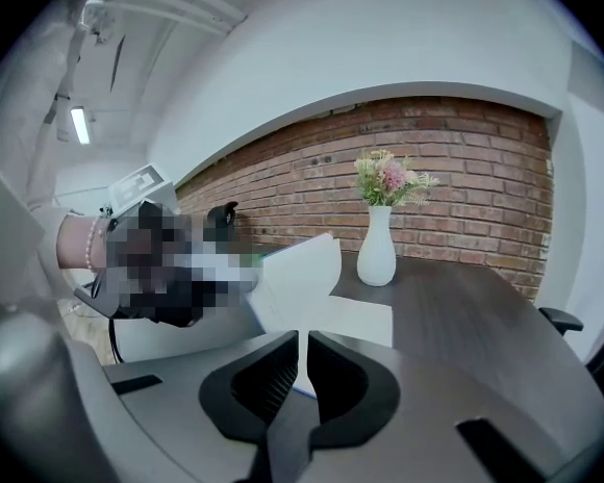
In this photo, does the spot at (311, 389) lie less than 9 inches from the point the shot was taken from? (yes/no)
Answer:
Yes
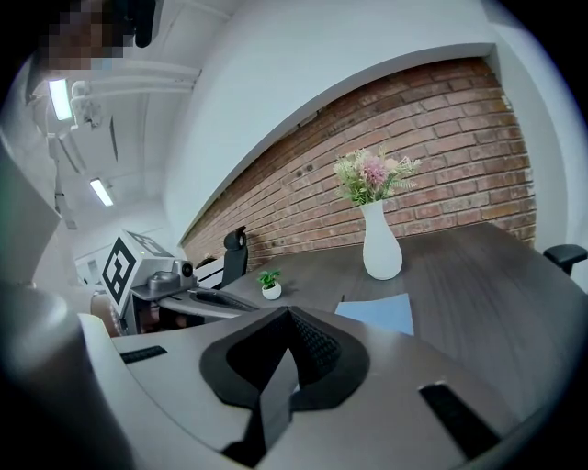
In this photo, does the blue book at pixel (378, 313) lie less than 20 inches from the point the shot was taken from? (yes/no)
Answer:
Yes
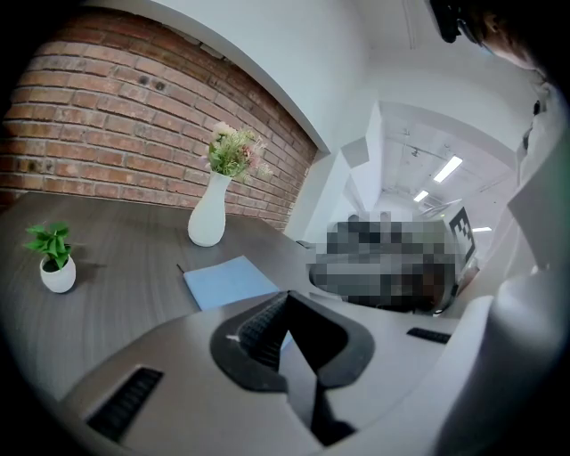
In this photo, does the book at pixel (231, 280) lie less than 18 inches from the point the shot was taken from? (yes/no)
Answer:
Yes
